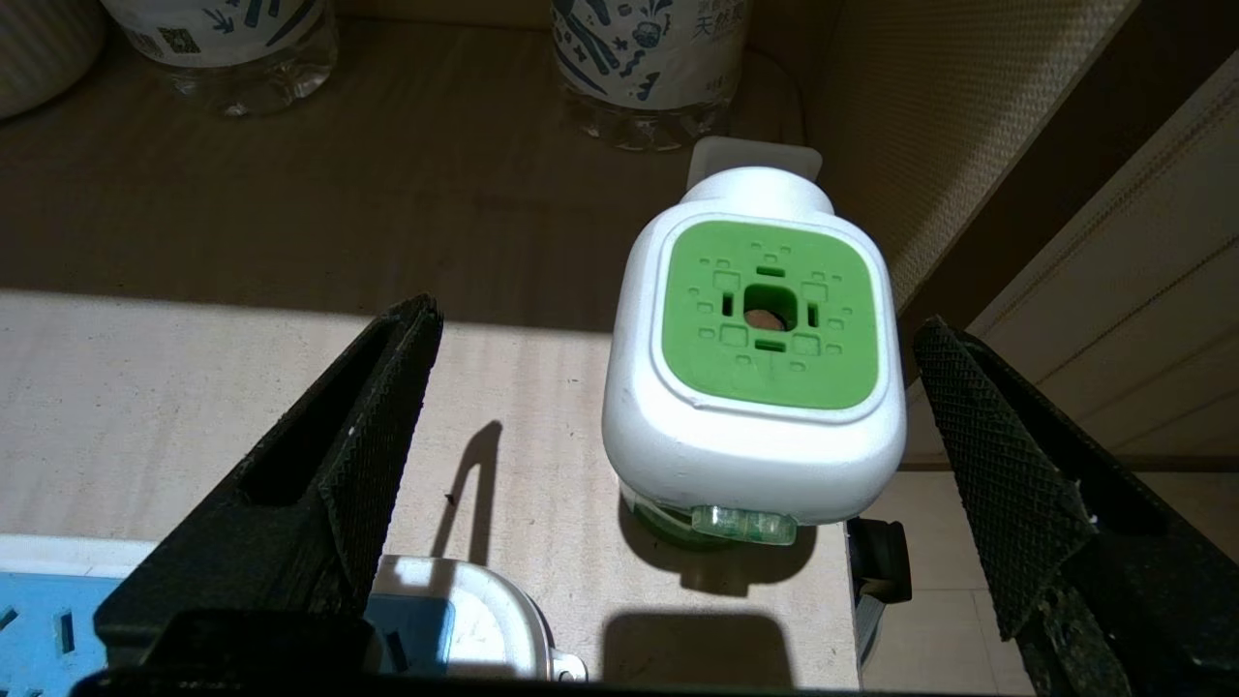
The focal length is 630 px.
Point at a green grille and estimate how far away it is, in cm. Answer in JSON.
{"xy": [789, 272], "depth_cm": 11.4}
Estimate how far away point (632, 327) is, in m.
0.111
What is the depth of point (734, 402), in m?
0.100
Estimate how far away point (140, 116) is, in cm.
25.3
